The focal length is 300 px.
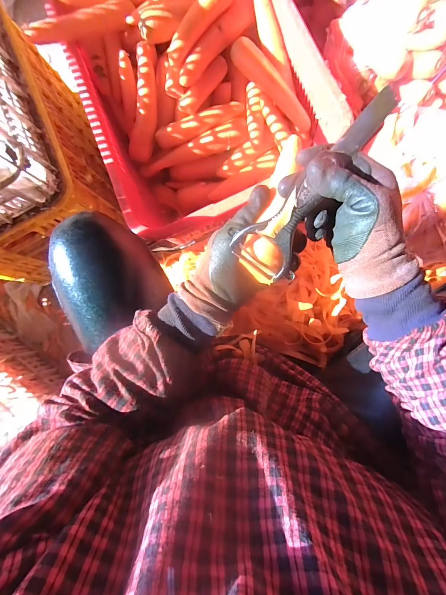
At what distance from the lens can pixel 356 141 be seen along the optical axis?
0.935 ft

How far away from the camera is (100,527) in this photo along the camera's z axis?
19.0cm

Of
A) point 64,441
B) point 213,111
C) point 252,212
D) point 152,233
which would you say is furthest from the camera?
point 213,111

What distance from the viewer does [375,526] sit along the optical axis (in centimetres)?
19.1

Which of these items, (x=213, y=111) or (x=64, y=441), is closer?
(x=64, y=441)

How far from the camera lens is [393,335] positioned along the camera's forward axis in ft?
0.92

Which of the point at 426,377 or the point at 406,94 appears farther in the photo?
the point at 406,94

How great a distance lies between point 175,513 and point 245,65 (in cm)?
70.5

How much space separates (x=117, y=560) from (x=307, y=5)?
1047 mm

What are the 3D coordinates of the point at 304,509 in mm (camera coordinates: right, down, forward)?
(51, 132, 187)

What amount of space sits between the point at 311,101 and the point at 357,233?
0.45m

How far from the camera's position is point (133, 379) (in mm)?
308

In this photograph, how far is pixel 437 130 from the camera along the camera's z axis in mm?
473

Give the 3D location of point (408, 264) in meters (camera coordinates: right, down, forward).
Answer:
(0.165, -0.029, 0.265)

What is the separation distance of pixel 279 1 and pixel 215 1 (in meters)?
0.12

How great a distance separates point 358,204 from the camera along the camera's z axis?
0.25 metres

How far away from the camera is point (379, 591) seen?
16.4 centimetres

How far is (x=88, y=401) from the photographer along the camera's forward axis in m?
0.30

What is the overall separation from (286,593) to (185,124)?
716mm

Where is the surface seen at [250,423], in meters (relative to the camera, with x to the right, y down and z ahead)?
(0.023, 0.106, 0.251)

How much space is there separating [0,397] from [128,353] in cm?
51.0

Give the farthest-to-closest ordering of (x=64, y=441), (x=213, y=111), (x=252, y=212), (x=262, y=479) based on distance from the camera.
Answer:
(x=213, y=111) → (x=252, y=212) → (x=64, y=441) → (x=262, y=479)

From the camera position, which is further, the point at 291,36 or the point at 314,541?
the point at 291,36
